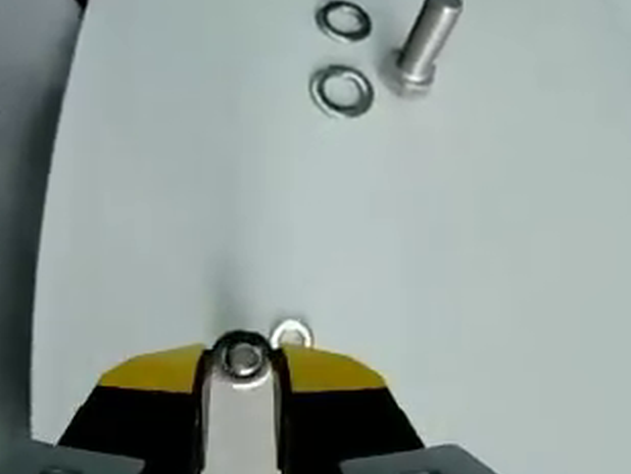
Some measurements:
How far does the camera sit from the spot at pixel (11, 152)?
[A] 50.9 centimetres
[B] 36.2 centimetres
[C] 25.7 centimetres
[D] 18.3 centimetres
[D] 18.3 centimetres
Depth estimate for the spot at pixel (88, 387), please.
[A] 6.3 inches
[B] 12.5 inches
[A] 6.3 inches
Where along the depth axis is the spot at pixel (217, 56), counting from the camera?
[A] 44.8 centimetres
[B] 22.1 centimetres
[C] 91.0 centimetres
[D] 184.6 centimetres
[B] 22.1 centimetres
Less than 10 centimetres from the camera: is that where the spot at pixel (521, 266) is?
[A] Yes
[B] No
[B] No
